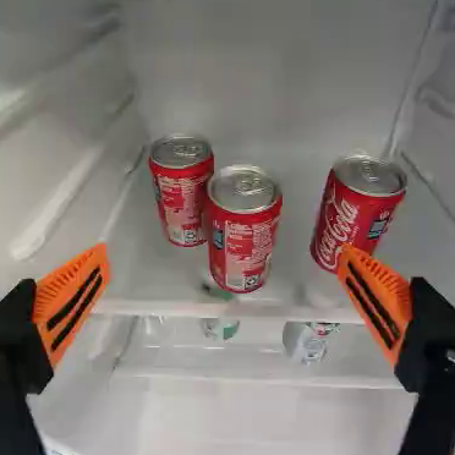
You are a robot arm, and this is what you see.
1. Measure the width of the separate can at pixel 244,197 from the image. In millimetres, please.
50 mm
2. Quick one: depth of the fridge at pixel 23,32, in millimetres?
198 mm
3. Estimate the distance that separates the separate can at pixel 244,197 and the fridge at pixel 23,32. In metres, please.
0.190 m
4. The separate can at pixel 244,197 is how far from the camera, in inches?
8.2 in
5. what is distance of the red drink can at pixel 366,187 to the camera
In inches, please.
8.5 in
